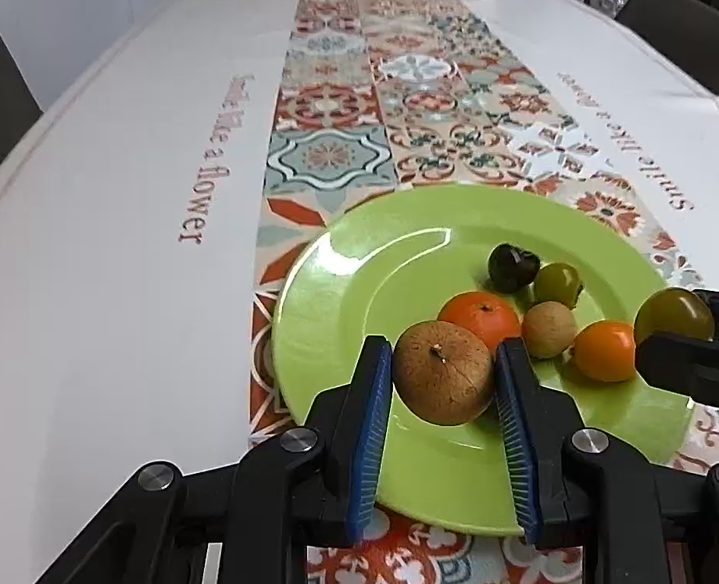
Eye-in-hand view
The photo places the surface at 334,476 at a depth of 7.8 cm.
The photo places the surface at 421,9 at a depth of 68.7 cm.
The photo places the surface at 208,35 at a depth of 60.2 cm.
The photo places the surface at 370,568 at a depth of 17.3 cm.
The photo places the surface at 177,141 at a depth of 39.3 cm.
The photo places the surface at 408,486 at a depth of 18.0 cm.
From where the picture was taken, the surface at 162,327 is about 25.8 cm away.
